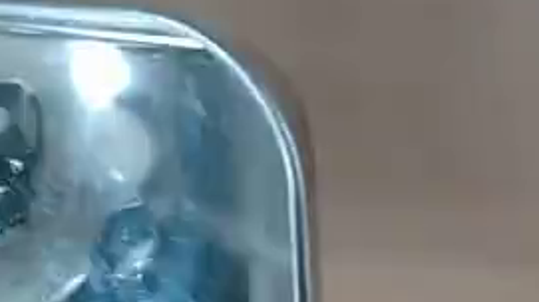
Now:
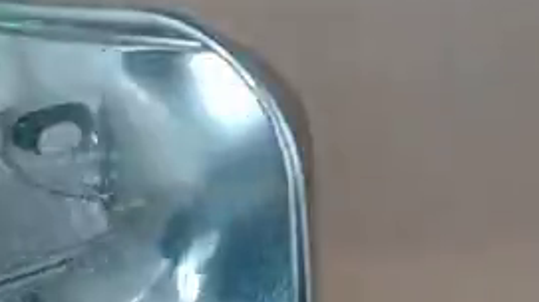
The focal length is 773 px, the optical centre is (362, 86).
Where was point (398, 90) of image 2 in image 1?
out of view
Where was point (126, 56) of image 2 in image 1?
moved
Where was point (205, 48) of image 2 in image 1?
moved
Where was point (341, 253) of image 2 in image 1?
out of view
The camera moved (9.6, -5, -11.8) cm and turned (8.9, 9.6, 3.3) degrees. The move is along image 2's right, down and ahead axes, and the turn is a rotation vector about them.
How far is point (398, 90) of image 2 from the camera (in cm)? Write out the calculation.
In image 1: out of view, so can't triangulate
Depth: about 57.5 cm
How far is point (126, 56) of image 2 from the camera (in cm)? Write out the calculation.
In image 1: it moved, so can't triangulate
Depth: about 18.3 cm
